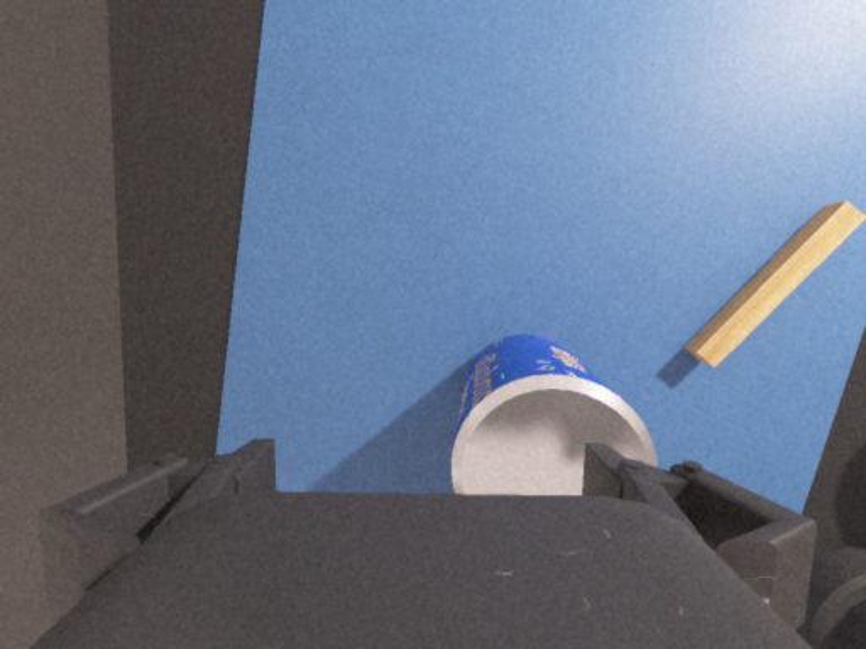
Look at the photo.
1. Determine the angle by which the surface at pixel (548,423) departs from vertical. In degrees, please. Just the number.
90
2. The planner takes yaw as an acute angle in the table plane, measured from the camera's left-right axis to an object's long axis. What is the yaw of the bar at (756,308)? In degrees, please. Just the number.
51
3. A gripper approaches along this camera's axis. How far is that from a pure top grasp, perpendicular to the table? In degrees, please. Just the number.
10
